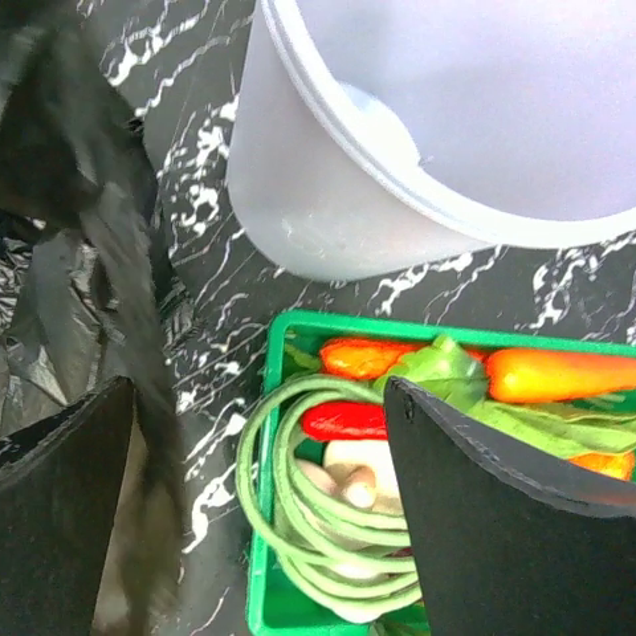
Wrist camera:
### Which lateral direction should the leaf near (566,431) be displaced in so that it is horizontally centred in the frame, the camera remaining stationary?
Left

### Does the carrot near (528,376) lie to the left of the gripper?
Nope

